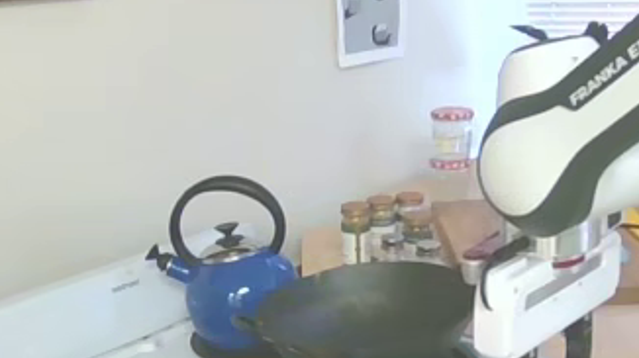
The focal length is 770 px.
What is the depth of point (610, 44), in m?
0.462
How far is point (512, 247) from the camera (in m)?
0.650
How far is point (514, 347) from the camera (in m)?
0.649
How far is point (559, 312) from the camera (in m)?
0.690
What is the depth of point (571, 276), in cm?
69.9
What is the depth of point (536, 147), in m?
0.512
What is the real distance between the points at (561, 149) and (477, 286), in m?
0.179
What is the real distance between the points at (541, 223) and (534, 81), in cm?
14.7
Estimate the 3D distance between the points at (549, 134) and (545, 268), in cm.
18.7
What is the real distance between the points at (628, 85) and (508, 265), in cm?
22.0
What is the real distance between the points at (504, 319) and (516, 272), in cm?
4.0
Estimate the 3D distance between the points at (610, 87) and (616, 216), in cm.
26.7
